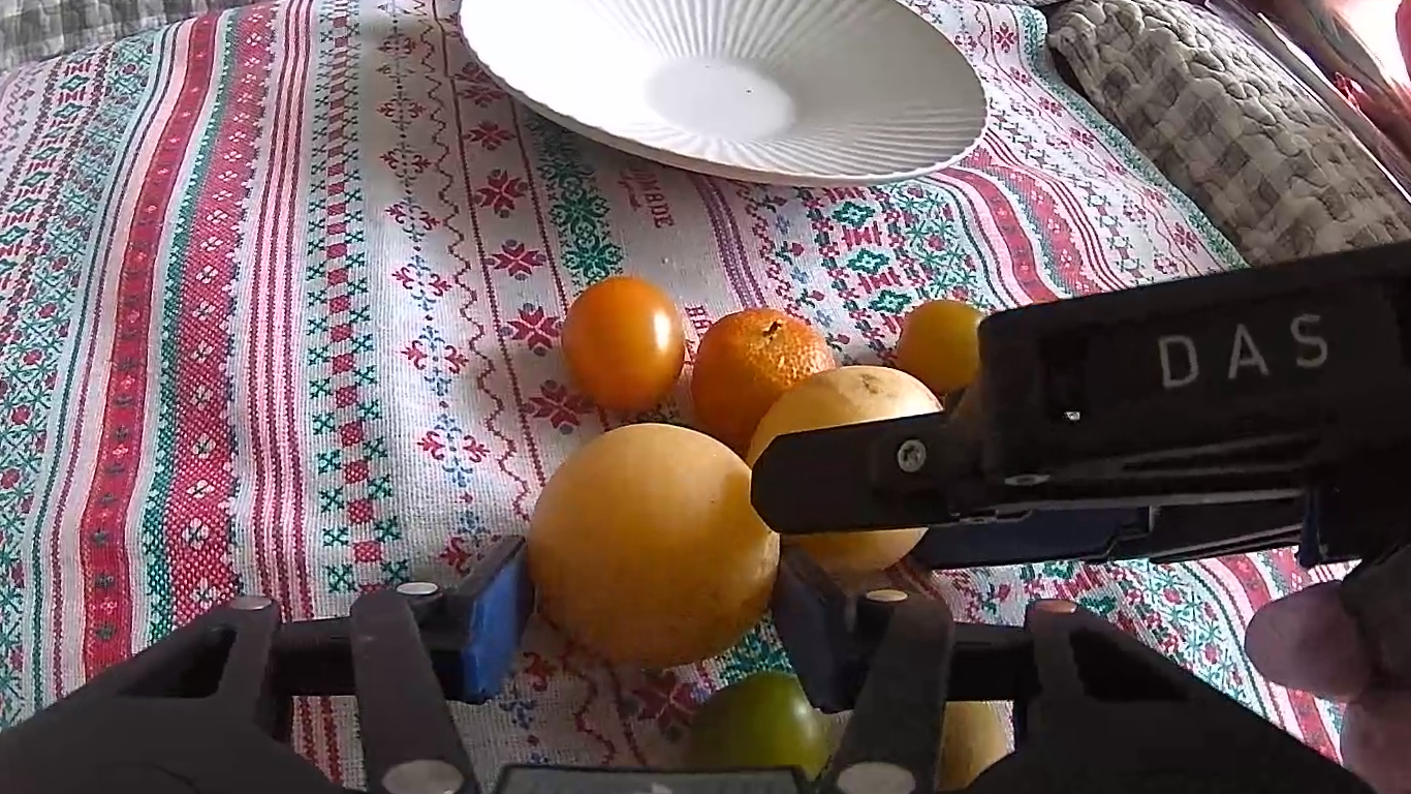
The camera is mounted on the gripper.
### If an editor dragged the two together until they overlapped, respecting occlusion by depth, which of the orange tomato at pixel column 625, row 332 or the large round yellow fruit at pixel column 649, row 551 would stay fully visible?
the large round yellow fruit

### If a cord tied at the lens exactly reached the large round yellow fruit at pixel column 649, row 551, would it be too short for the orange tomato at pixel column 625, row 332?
yes

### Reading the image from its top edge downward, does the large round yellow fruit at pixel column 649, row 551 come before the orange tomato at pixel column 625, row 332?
no

